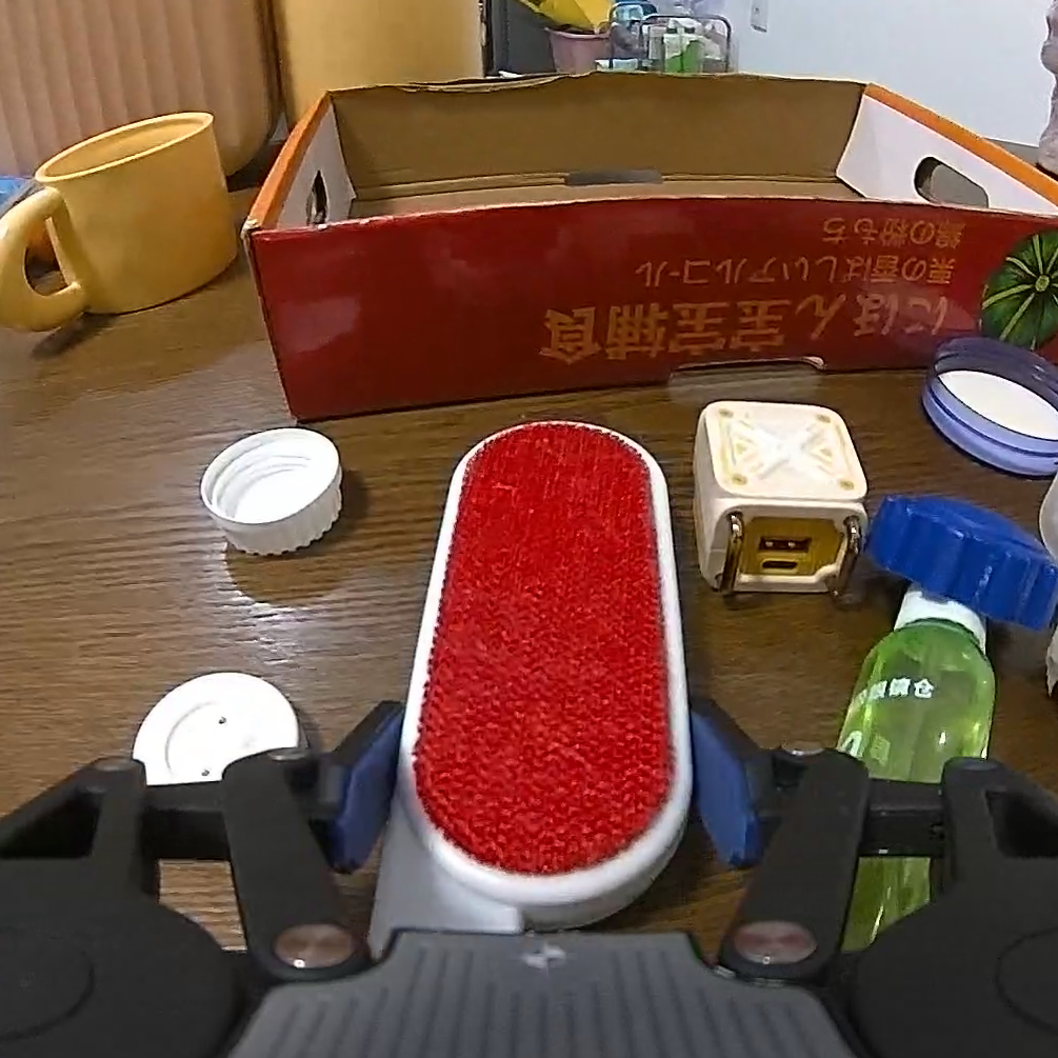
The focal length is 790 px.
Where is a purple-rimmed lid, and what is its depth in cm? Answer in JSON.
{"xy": [1003, 401], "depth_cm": 26.2}
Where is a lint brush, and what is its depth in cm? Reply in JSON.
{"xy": [551, 620], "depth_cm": 15.4}
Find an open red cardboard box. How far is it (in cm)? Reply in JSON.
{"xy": [656, 315], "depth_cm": 24.9}
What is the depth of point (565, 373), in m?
0.26
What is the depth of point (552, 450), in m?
0.20
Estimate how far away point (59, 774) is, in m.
0.16
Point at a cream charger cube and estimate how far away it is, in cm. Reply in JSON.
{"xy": [778, 495], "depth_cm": 18.0}
